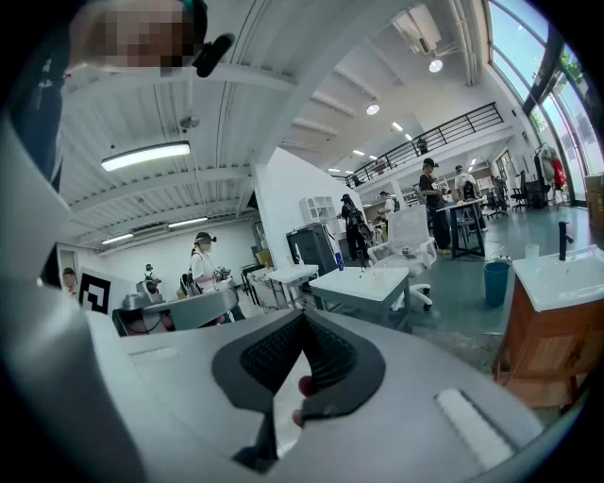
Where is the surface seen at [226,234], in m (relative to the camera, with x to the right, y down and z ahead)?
(-2.381, -0.102, 4.052)

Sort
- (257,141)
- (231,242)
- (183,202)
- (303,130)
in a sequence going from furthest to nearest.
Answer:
(303,130) > (231,242) > (183,202) > (257,141)

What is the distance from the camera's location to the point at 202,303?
126 millimetres

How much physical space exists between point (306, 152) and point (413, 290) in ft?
25.484

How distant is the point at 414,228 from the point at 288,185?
9.777ft

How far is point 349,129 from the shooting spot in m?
5.438

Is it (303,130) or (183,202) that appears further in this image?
(303,130)

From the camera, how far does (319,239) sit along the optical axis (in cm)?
214.0

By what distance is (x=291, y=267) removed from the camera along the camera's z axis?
2052 millimetres

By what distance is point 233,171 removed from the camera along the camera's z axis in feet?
7.998

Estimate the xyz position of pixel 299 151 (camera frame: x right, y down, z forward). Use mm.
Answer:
(-250, -4468, 6689)

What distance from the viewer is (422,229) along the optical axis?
1075mm

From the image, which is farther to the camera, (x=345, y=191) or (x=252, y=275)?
(x=345, y=191)

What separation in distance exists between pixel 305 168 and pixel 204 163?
8.784ft

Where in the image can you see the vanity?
(556, 283)

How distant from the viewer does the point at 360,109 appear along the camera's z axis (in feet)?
14.993

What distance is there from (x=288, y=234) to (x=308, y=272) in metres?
0.881

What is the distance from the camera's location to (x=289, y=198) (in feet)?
11.097
